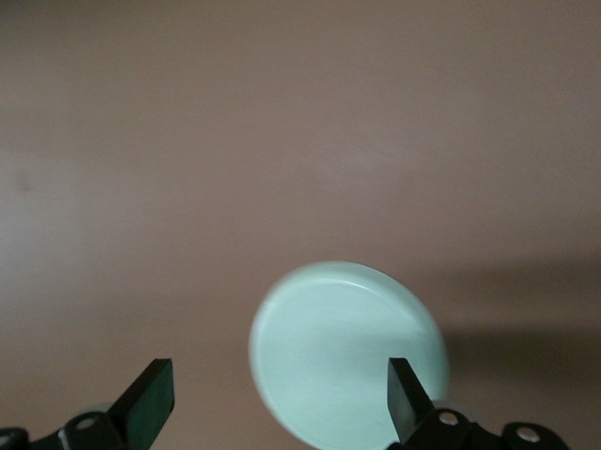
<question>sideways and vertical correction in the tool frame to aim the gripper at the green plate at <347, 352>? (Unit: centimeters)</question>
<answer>4.9 centimeters to the right; 5.9 centimeters down</answer>
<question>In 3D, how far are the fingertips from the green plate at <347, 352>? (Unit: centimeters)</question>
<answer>16.7 centimeters</answer>
